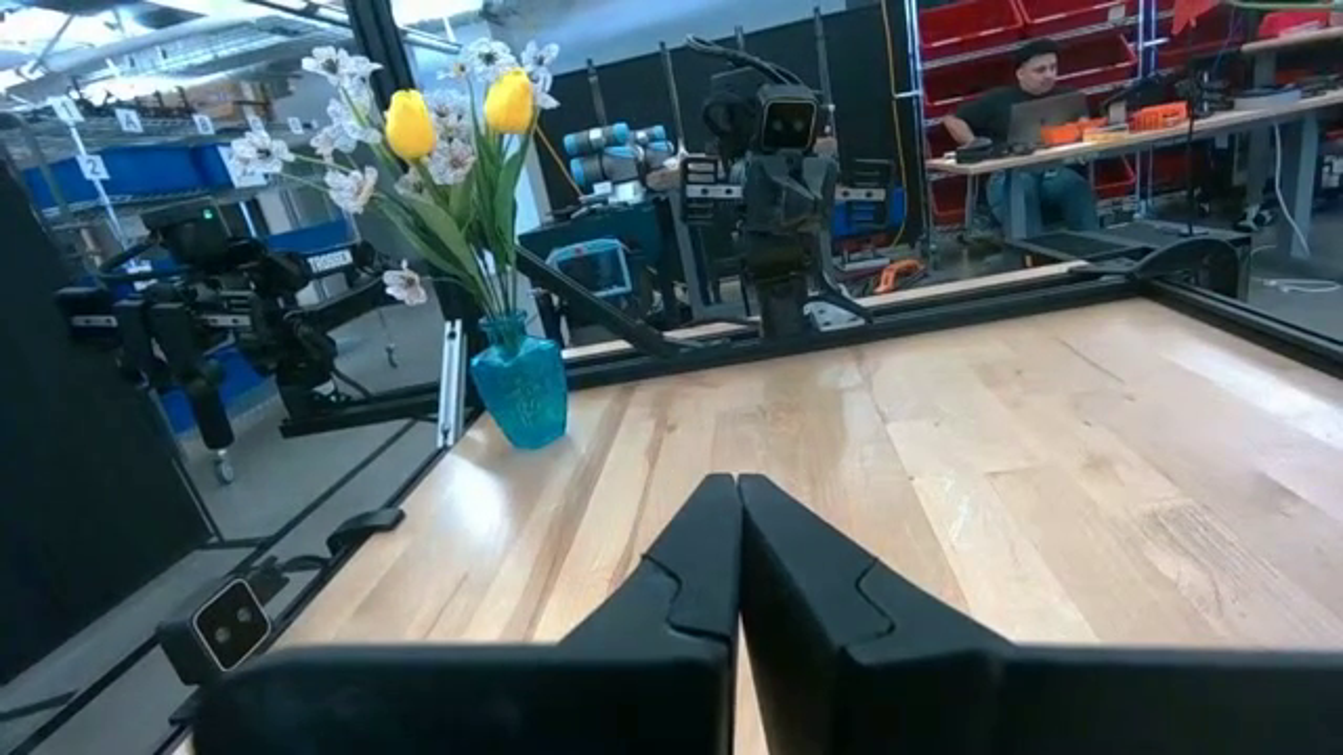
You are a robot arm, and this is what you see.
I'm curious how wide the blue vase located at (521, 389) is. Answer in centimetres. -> 7.8 centimeters
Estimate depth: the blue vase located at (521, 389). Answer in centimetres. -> 58.0 centimeters
